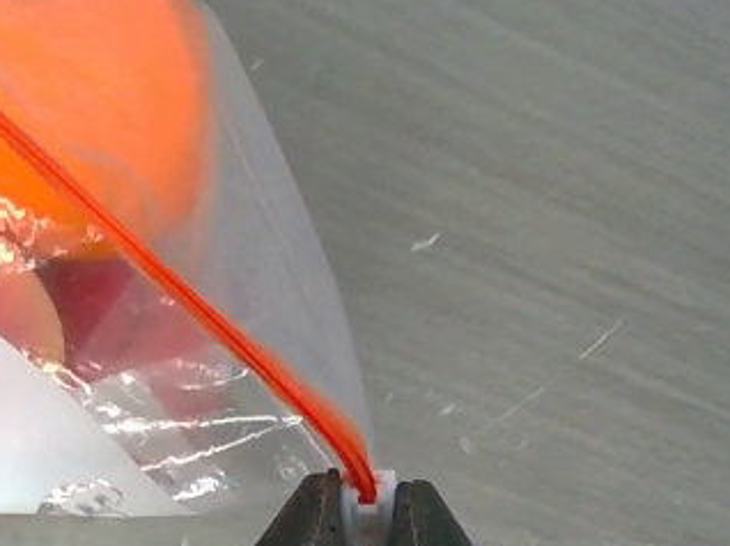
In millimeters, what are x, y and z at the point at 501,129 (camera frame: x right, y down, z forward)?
(61, -63, 412)

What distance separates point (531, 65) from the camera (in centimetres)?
42.1

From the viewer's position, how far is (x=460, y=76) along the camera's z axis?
41.1 centimetres

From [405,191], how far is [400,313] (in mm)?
53

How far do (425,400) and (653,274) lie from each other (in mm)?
126

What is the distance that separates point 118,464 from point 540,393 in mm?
269

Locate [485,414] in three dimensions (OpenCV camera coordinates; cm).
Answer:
(5.2, 6.1, 38.6)

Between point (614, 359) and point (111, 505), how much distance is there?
295mm

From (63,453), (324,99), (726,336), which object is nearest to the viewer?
(63,453)

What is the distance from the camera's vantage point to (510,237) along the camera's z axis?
404mm

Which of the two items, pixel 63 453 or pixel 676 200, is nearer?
pixel 63 453

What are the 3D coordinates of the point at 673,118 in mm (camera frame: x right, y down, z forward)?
(146, -72, 435)

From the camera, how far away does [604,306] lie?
40.9 cm

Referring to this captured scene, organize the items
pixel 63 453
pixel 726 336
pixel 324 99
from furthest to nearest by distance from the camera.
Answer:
pixel 726 336, pixel 324 99, pixel 63 453

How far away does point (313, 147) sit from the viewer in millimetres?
389

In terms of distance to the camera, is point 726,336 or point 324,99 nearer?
point 324,99

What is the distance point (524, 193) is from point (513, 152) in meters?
0.019

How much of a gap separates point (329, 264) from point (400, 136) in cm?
6.5

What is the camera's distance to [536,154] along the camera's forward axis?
1.357 feet

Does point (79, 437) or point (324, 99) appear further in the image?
point (324, 99)

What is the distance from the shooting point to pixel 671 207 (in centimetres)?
42.6

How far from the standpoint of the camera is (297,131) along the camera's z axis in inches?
15.30

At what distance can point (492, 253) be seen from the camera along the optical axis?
400 mm
